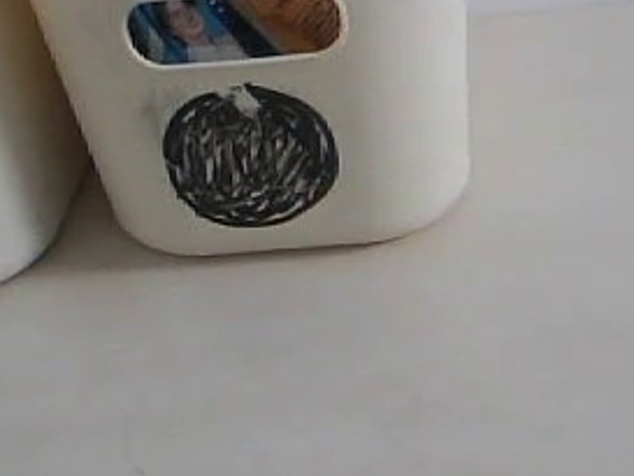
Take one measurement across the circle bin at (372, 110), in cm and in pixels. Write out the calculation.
Physical size ≈ 15.9 cm
Edge pixels: (41, 20), (466, 17)
Size in the image = √((466 − 41)² + (20 − 17)²) = 425 px
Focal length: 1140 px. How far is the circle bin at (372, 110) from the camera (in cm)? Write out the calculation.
Distance from the camera = focal length × physical size / size in the image = 1140 × 15.9 / 425 = 42.6 cm
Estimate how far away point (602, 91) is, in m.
0.575
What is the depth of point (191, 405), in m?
0.413
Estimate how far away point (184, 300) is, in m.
0.467
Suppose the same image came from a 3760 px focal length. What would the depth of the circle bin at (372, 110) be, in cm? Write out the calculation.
Distance from the camera = focal length × physical size / size in the image = 3760 × 15.9 / 425 = 140.7 cm
